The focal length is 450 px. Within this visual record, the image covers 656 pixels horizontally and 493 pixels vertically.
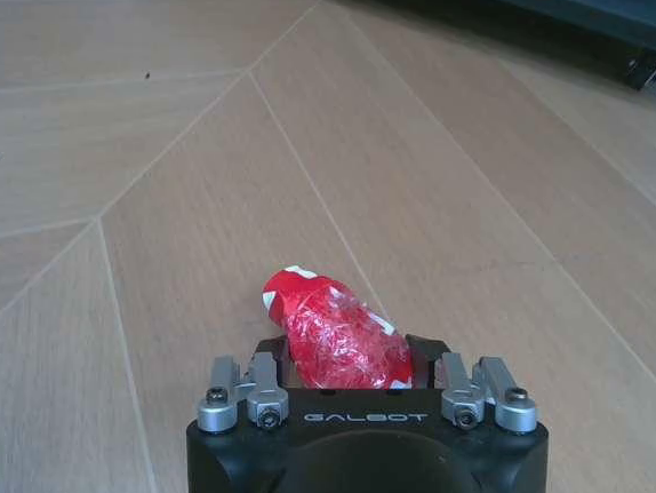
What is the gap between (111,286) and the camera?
24.7 centimetres

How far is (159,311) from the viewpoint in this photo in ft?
0.797

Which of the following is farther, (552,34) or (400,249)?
(552,34)

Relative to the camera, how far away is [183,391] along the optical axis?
220 mm

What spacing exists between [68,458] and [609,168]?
1.492 ft

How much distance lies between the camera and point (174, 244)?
0.889ft

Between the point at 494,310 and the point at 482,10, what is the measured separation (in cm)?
44.7

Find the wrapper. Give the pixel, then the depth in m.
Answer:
(336, 333), 0.197 m

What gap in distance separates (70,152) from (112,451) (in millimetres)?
202

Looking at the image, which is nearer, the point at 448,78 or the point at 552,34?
the point at 448,78

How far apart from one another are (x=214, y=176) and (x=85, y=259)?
99 mm

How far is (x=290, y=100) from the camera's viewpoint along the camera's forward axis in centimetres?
37.7

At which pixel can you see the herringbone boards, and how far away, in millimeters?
(141, 142), 318 millimeters

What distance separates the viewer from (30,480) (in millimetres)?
188

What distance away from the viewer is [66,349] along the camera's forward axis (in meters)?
0.222

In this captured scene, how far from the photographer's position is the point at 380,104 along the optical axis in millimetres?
396

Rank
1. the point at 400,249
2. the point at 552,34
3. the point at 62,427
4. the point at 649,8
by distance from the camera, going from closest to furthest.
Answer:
the point at 62,427 < the point at 400,249 < the point at 649,8 < the point at 552,34

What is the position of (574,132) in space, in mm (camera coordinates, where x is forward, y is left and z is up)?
(429, -238, 111)

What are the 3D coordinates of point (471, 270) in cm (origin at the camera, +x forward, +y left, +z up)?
(29.9, -9.6, -1.6)
